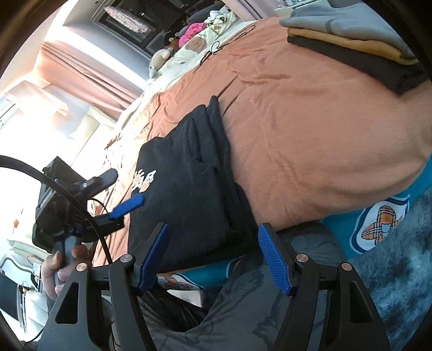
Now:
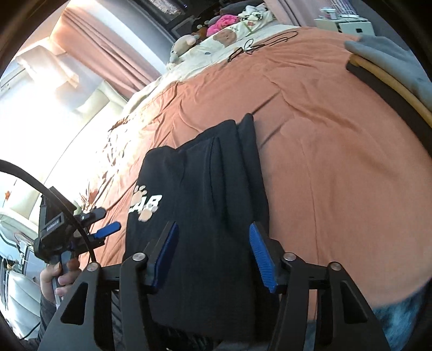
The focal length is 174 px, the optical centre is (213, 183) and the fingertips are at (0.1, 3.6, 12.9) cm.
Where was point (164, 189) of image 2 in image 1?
[157, 165]
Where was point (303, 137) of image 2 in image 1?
[251, 97]
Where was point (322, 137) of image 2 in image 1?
[264, 92]
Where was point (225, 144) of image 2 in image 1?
[198, 121]
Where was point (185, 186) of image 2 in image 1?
[172, 156]
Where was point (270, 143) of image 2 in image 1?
[229, 110]
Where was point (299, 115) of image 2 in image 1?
[249, 85]
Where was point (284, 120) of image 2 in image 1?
[239, 92]
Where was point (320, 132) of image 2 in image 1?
[263, 90]
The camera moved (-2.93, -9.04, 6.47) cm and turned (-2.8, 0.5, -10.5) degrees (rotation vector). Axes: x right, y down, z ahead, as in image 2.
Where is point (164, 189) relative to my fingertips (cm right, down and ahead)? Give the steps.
In image 1: (157, 165)
Lens distortion: small
Corrected for the turn = (157, 165) rotated by (2.8, -0.5, 10.5) degrees = (160, 146)
Parallax in y = 146 - 189 = -43 px
Pixels from centre = 146 - 183 = -37 px
Depth = (focal length × move down - pixels from centre × move ahead) / parallax = (174 × (-9.04) - (-37) × 6.47) / (-43) = (-1572.96 - (-239.39)) / (-43) = -1333.57 / (-43) = 31.0 cm
Right of the camera ≈ -9.0 cm
Down from the camera ≈ 1.0 cm
From the fingertips = (right, down, depth) - fingertips = (-9.0, 1.0, 31.0) - (0.1, 3.6, 12.9) = (-9.1, -2.6, 18.1) cm
Between the fingers? no
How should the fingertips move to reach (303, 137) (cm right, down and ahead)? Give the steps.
In image 1: (251, 97)
Lens distortion: too large to triangulate
Estimated depth ≈ 22.1 cm
Right of the camera ≈ 13.1 cm
Down from the camera ≈ -6.7 cm
From the fingertips = (right, down, depth) - fingertips = (13.1, -6.7, 22.1) - (0.1, 3.6, 12.9) = (13.0, -10.3, 9.2) cm
Between the fingers? no
